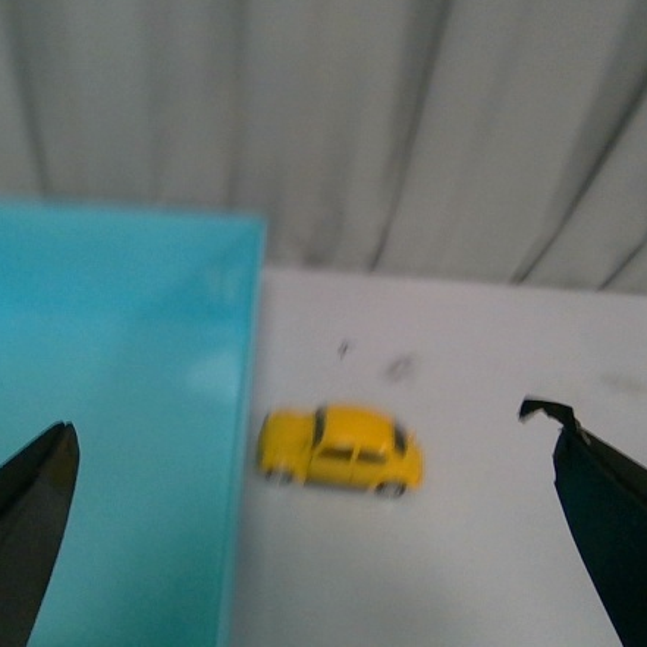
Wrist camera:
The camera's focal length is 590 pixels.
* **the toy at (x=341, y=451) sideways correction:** 2 in to the right
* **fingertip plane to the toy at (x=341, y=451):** 7 in
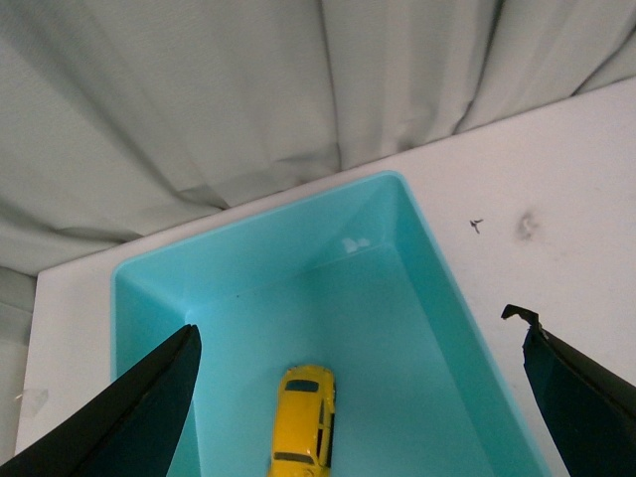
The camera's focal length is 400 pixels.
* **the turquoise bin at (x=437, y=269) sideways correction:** 3 in to the right
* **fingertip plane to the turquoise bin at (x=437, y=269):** 6 in
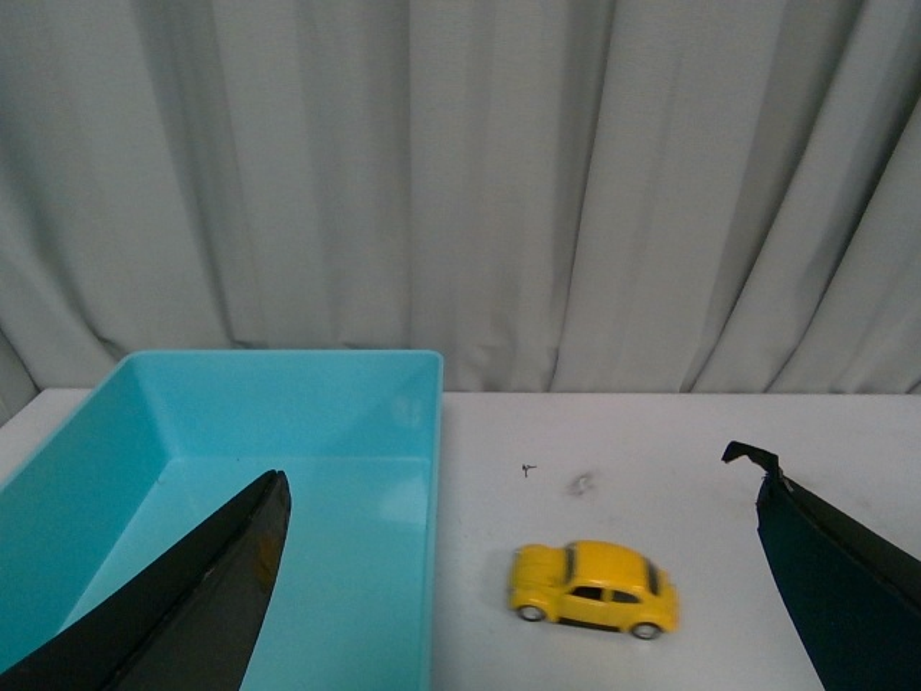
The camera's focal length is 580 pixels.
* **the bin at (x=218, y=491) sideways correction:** 8 in to the left
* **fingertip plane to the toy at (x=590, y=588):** 6 in
